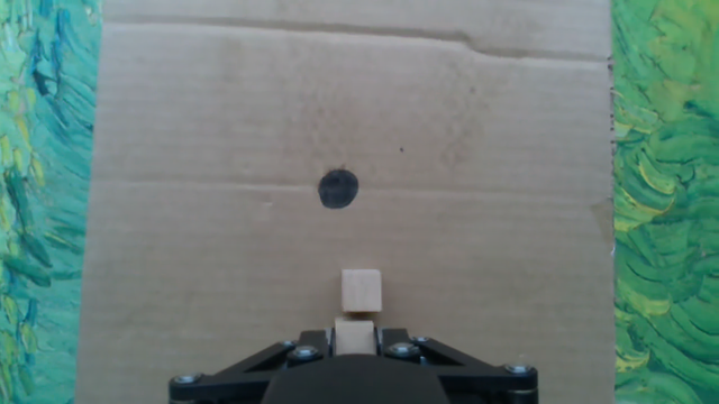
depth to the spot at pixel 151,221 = 271 mm
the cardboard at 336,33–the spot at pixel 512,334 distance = 192 mm
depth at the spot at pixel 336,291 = 272 mm
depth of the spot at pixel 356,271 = 264 mm
